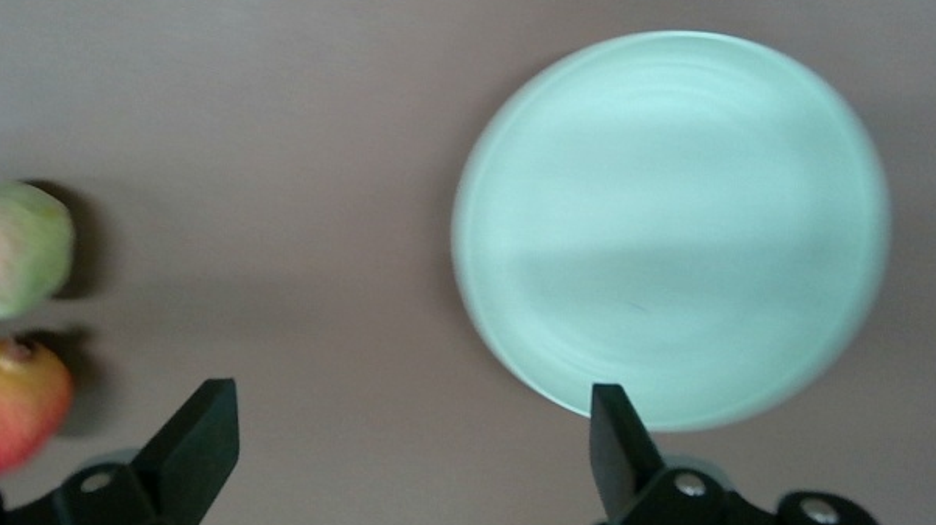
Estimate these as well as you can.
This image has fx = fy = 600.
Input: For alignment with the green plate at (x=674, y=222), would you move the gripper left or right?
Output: right
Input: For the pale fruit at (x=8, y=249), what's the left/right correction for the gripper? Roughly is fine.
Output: 23 cm left
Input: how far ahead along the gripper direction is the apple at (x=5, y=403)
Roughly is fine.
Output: 17 cm
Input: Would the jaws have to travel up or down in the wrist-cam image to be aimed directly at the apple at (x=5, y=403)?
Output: down
